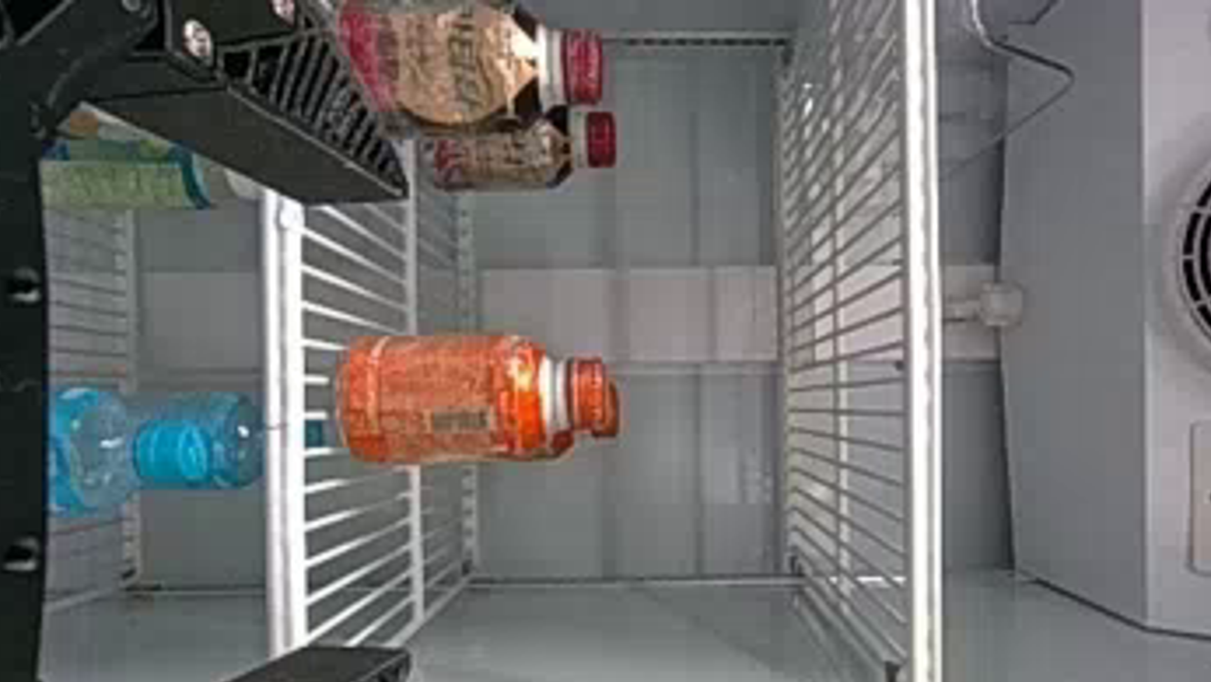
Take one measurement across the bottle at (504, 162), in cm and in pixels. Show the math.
Physical span ≈ 12.7 cm
Edges: (435, 181), (614, 132)
Span in the image = sqrt((614 - 435)^2 + (181 - 132)^2) = 186 px
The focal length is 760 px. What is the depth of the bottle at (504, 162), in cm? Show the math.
Distance = focal length * physical span / span in the image = 760 * 12.7 / 186 = 51.9 cm
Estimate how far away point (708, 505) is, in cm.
67.8
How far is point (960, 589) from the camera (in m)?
0.61
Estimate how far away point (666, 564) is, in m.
0.68
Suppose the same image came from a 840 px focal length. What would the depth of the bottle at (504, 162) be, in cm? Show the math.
Distance = focal length * physical span / span in the image = 840 * 12.7 / 186 = 57.4 cm
